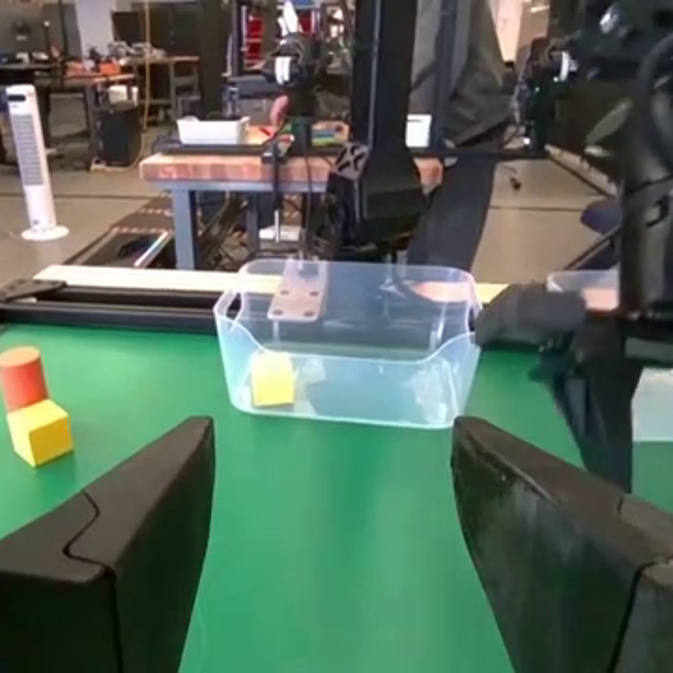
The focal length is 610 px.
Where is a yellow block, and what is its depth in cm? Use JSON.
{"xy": [42, 436], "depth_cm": 40.1}
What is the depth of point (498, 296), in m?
0.265
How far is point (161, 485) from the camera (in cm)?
7.6
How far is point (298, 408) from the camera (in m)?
0.452
